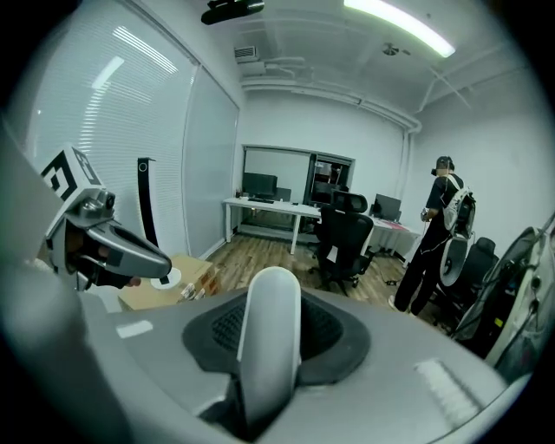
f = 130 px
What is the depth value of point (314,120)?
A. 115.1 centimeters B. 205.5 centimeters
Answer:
B.
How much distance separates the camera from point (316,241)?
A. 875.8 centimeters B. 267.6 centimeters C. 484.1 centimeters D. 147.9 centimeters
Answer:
B.
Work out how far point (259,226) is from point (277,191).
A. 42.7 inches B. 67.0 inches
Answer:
A.
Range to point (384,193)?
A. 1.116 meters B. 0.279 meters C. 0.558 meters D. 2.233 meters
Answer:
D.
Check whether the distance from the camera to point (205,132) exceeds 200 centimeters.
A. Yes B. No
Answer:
B.
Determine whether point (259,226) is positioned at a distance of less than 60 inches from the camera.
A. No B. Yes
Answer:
A.
